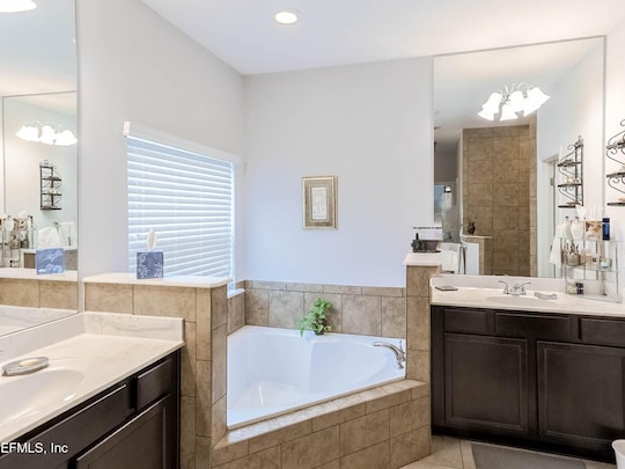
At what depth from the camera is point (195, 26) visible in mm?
2629

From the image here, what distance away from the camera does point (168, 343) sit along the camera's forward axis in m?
1.85

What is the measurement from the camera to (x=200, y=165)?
3.12 meters

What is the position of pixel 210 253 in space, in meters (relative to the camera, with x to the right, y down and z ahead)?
(-0.86, 0.16, 3.24)

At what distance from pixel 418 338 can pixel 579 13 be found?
7.48 ft

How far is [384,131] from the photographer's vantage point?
3.22 meters

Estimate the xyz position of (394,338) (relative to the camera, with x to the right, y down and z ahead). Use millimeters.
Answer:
(674, 858, 3154)

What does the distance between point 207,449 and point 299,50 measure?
2.76 meters

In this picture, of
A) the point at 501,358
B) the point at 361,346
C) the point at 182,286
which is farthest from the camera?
the point at 361,346

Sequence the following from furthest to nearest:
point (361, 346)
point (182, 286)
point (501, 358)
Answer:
point (361, 346)
point (501, 358)
point (182, 286)

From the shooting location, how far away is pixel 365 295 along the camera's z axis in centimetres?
327

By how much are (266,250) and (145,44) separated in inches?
74.7

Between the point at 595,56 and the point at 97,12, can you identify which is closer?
the point at 97,12

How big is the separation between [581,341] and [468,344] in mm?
646

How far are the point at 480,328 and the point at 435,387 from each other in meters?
0.49

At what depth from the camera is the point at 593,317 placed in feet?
7.51

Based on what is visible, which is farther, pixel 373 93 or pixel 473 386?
pixel 373 93

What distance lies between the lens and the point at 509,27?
8.47ft

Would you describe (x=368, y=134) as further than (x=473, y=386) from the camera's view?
Yes

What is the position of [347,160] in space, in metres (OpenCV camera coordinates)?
(0.31, -0.64, 3.34)

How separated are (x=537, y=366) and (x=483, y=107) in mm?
1985

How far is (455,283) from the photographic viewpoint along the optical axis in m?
3.08

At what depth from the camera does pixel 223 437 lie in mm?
1885
